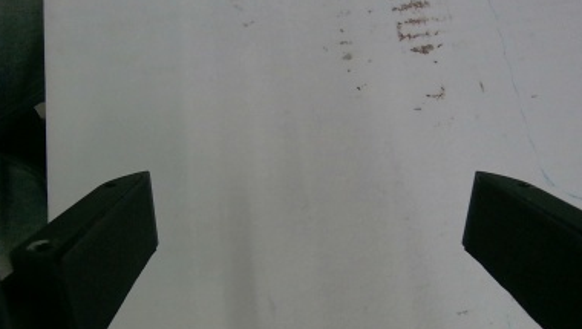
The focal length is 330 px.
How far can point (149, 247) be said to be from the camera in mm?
89

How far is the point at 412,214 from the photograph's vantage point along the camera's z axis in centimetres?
20.3

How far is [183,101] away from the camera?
196 mm

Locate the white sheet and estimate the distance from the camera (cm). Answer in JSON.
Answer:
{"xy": [277, 172], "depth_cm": 19.6}

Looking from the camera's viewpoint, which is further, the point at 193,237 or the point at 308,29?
the point at 308,29

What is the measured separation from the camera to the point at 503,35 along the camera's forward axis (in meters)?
0.239

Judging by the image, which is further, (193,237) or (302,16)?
(302,16)

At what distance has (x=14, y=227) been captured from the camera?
292 mm

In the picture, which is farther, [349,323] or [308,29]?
[308,29]

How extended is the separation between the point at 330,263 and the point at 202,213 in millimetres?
78

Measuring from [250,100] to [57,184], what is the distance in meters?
0.118

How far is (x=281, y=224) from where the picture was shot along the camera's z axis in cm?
19.1

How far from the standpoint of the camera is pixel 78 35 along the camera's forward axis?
0.195 metres

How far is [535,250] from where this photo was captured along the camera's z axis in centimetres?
7.6

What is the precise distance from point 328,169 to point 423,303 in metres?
0.095

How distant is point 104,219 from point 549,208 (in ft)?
0.320

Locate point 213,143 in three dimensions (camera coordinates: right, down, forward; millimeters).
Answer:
(-46, -13, 194)

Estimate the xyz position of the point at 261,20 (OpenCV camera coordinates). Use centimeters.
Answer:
(-2.0, -9.3, 21.4)
